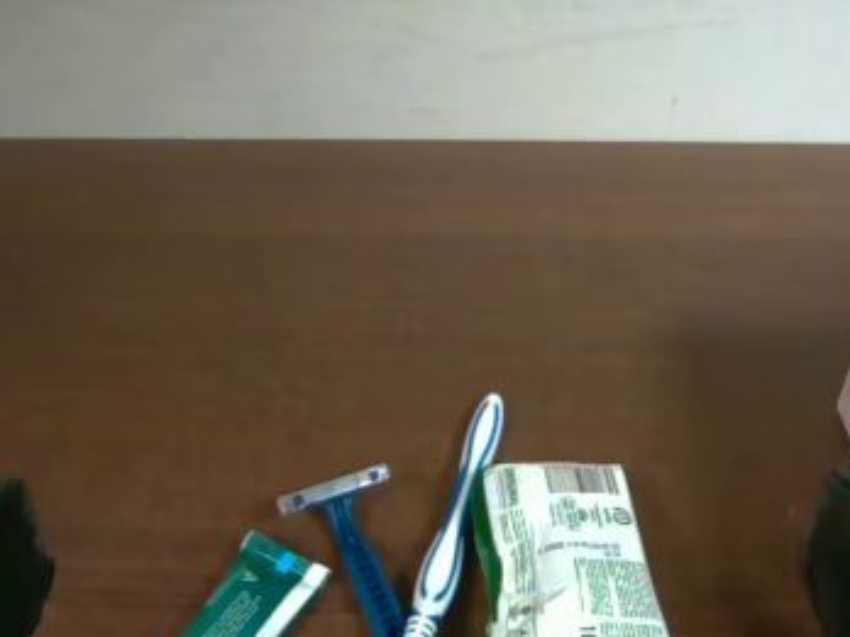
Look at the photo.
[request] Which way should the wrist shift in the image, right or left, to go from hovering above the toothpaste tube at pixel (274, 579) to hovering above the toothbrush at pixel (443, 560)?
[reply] right
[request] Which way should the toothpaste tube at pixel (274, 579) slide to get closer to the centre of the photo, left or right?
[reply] right
